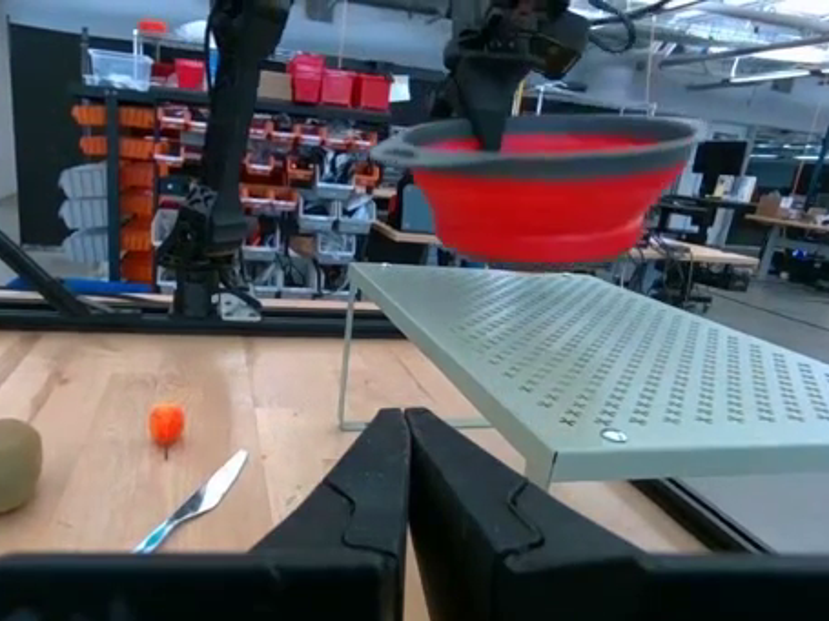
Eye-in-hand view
how far ahead of the gripper tips is the red bowl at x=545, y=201 along its axis
(in centimetres) Reply in plain English.
Something like 23 cm.
Sideways, where's the red bowl compared to the fingertips (centimetres)? Reply in plain English.
Estimate: 10 cm to the right.
Tool frame: the red bowl's up/down offset from the tool axis (centimetres)? Reply in plain English.
Jog 1 cm up.
